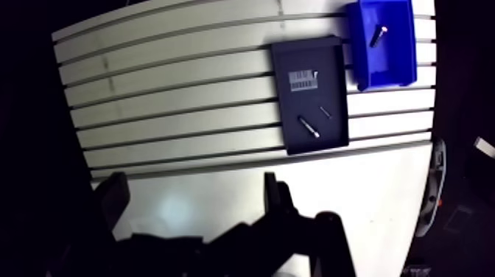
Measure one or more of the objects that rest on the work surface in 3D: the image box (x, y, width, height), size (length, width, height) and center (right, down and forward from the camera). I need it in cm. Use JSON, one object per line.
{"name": "black plastic tray", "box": [271, 36, 78, 119], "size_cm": [21.4, 13.0, 3.0], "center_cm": [12.2, -7.4, 50.4]}

